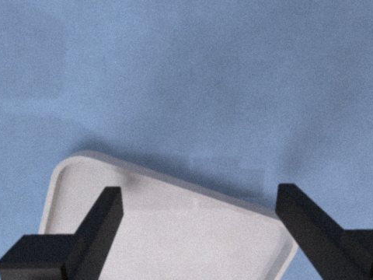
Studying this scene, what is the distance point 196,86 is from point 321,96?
6.6cm

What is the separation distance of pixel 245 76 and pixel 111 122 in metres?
0.07

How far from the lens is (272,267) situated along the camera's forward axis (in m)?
0.14

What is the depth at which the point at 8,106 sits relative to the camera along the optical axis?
0.364 feet

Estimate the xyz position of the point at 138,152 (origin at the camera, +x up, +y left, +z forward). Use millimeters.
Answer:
(-7, 27, 120)

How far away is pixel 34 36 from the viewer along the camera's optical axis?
0.10 m

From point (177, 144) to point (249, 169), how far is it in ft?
0.14

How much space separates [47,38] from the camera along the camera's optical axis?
103mm

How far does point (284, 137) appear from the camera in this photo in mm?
121

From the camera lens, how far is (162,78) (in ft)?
0.36

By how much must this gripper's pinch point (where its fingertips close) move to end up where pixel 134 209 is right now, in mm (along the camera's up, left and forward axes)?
(-10, 37, 14)

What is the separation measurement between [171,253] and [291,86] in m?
0.12

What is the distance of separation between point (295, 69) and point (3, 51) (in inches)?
5.78

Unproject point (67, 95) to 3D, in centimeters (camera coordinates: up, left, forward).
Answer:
(2.3, 6.3, 11.1)

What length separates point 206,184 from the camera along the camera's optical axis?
12.7 cm

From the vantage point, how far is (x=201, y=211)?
0.13m

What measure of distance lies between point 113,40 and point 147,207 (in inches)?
3.61

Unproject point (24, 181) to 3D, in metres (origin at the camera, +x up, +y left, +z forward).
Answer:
(-0.024, 0.095, 0.122)

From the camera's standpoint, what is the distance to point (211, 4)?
103mm

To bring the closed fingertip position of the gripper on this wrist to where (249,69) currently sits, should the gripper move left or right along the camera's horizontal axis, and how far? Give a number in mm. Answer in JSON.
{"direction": "right", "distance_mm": 25}
